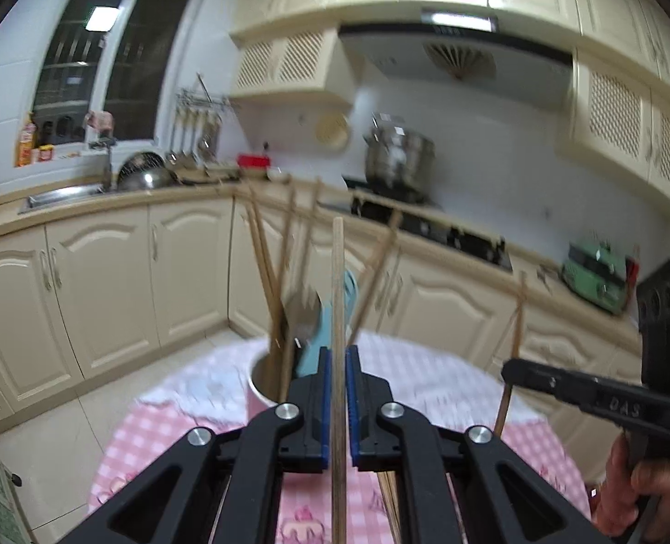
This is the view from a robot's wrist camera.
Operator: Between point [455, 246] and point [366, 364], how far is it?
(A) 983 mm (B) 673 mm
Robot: (B) 673 mm
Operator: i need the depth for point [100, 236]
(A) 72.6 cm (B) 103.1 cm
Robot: (A) 72.6 cm
